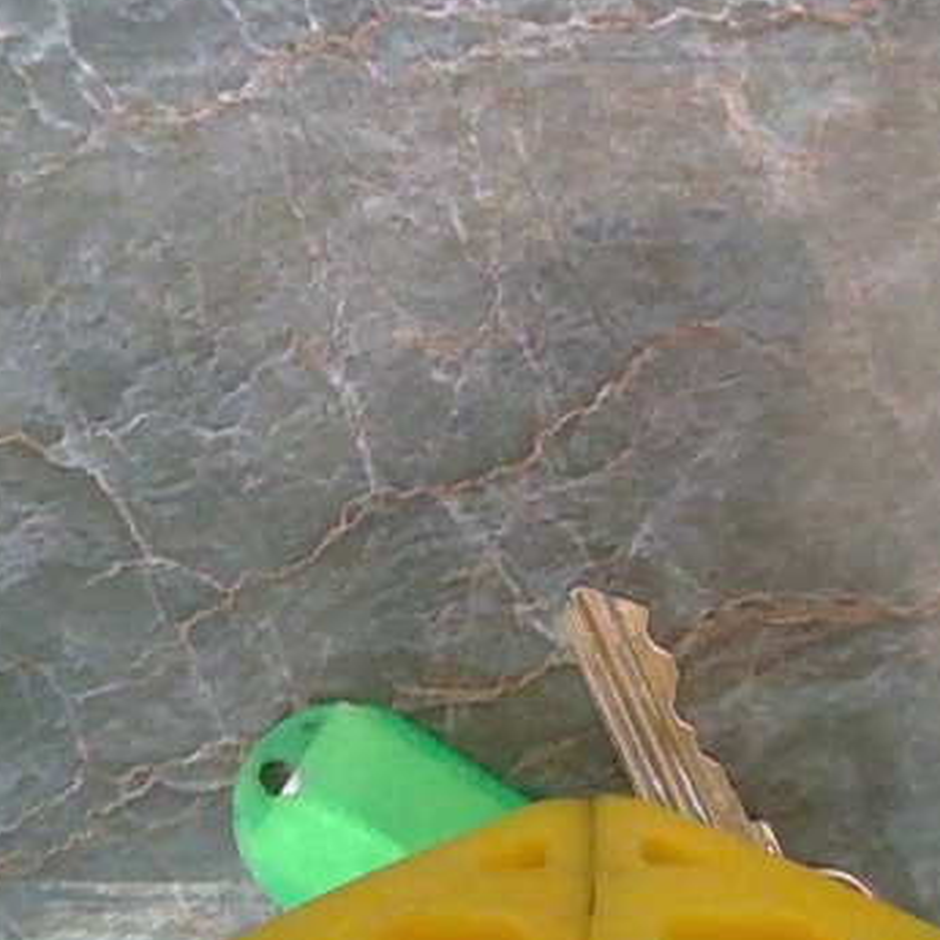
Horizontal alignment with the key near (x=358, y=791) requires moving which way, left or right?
Left.
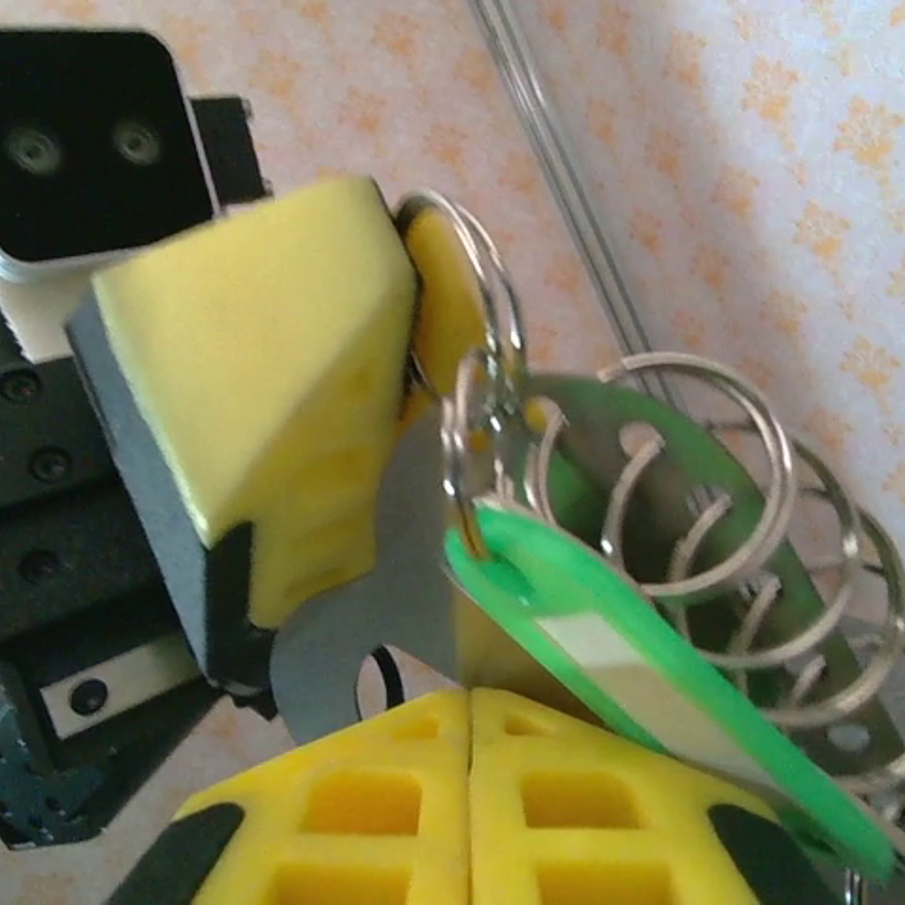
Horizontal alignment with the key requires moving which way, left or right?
Right.
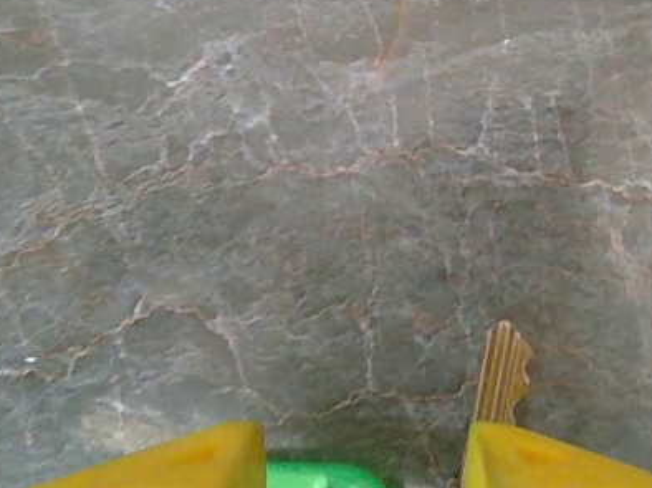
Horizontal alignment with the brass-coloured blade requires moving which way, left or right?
Right.
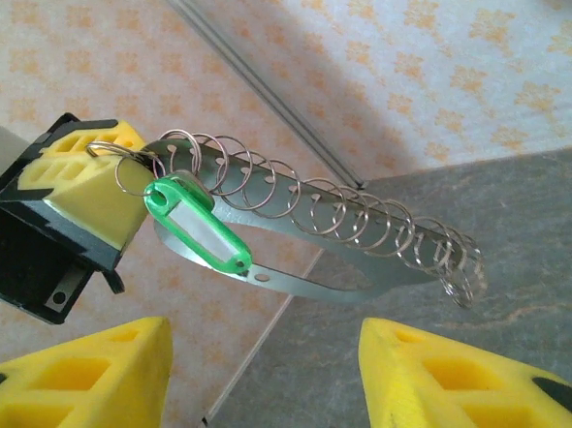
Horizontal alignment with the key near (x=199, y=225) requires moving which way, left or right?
Left.
